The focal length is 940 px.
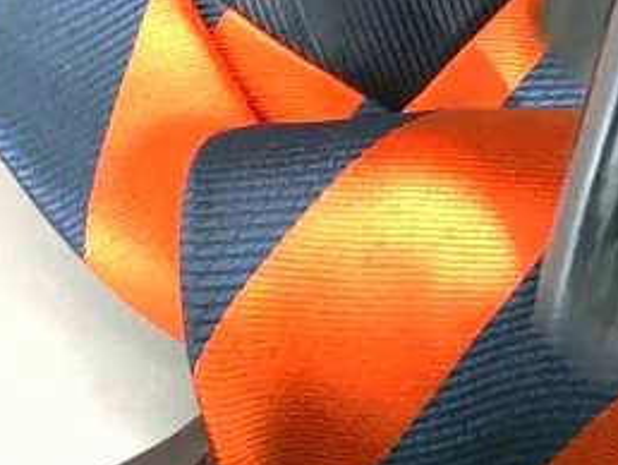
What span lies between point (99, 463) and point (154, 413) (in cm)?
1.4

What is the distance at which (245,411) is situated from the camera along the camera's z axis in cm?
10.9

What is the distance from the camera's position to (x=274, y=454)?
0.109 metres

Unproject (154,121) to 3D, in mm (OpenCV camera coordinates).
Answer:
(-22, -16, 141)

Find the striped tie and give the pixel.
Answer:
(391, 384)

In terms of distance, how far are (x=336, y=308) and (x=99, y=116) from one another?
0.058 meters

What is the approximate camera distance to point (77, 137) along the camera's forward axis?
5.72 inches

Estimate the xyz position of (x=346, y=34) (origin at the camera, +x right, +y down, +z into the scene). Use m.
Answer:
(0.006, -0.029, 0.139)

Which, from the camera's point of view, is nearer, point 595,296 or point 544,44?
point 595,296

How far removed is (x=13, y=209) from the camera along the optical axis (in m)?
0.157

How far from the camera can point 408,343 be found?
4.06 inches

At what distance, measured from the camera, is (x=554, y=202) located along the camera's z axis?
3.87 inches

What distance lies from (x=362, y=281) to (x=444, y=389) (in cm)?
1.5

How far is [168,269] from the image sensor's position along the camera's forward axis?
5.70 inches

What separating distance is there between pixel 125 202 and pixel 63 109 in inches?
0.65

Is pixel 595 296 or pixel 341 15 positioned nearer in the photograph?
pixel 595 296

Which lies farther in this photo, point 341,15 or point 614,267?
point 341,15

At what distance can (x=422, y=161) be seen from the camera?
101 millimetres
